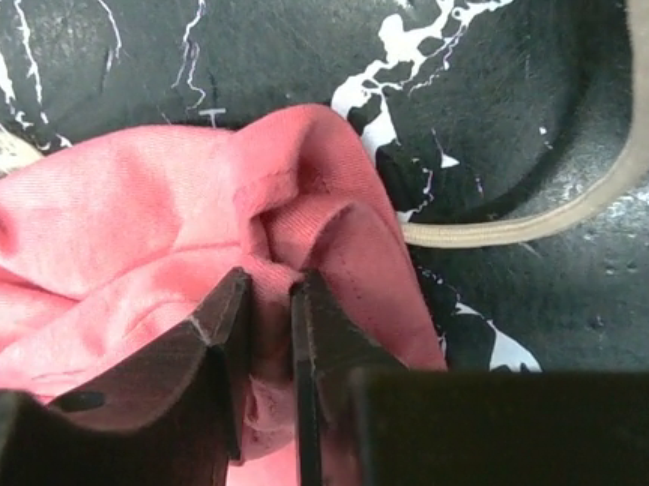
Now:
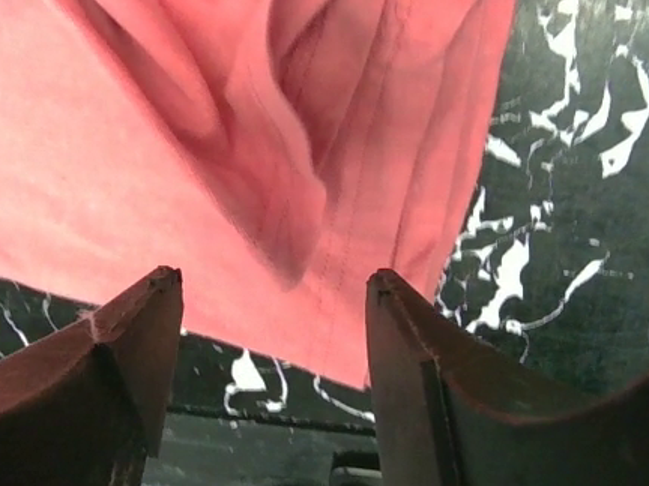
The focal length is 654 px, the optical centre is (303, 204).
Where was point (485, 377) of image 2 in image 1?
on the gripper
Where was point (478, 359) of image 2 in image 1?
on the gripper
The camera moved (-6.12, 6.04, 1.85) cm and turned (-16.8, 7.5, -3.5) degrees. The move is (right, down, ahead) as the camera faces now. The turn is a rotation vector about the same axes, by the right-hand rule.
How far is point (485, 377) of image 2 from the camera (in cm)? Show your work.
Same point in image 1: it moves with the camera, so can't triangulate
Depth by eye ≈ 8.1 cm
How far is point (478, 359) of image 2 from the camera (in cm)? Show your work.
Same point in image 1: it moves with the camera, so can't triangulate
Depth by eye ≈ 8.9 cm
